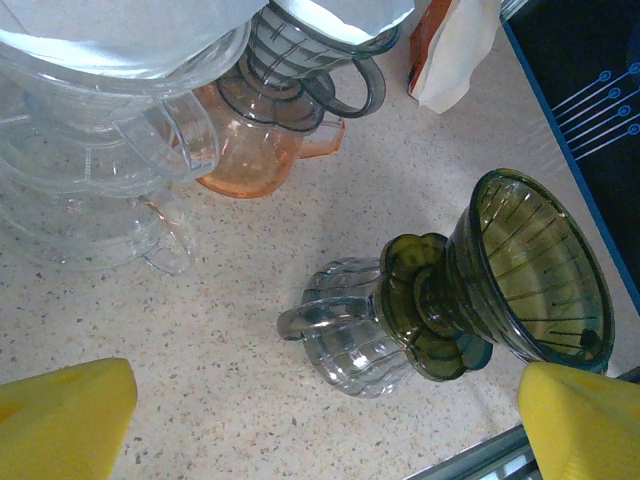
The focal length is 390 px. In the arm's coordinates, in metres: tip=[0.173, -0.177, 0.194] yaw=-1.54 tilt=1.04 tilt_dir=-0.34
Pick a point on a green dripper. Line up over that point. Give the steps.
Green dripper: at (529, 269)
Where the gripper would land: (168, 410)
Error right in the picture ≈ 0.170 m
Error up in the picture ≈ 0.079 m
Picture right, in the arm's axes = (cos(yaw), sin(yaw)) = (cos(-1.54), sin(-1.54)) = (0.031, -1.000)
Picture up, in the arm's axes = (-sin(yaw), cos(yaw)) = (1.000, 0.031)
Move = error right × picture right + error up × picture up = 0.170 × (0.031, -1.000) + 0.079 × (1.000, 0.031) = (0.084, -0.168) m
Target = tip + move = (0.173, -0.177) + (0.084, -0.168) = (0.257, -0.345) m
Length of the move = √(0.084² + (-0.168)²) = 0.188 m
Lined up to begin with (within 0.02 m)? 0.188 ≥ 0.02, so no
